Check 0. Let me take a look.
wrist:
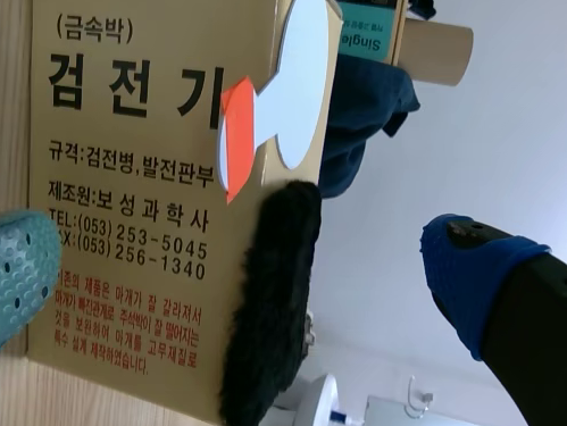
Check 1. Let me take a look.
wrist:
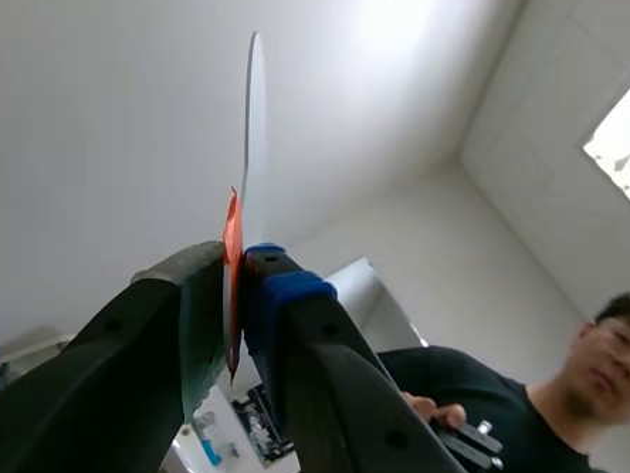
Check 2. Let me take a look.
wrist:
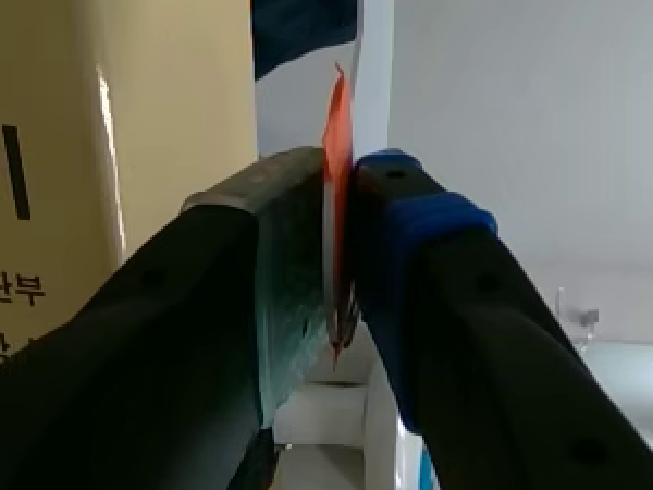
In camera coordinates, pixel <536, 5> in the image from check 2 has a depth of 1.471 metres.
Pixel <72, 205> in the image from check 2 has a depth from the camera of 0.179 metres.
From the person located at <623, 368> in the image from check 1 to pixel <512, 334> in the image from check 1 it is 1.721 metres.
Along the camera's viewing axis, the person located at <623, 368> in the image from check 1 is 0.869 metres out.
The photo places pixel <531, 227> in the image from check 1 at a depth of 2.490 metres.
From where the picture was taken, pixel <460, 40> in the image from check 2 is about 1.615 metres away.
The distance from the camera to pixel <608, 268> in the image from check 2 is 2.534 metres.
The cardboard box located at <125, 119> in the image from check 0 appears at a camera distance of 0.162 metres.
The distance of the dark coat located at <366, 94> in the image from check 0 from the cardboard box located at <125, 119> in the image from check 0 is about 0.440 metres.
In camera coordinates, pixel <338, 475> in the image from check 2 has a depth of 2.437 metres.
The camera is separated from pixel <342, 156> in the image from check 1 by 2.129 metres.
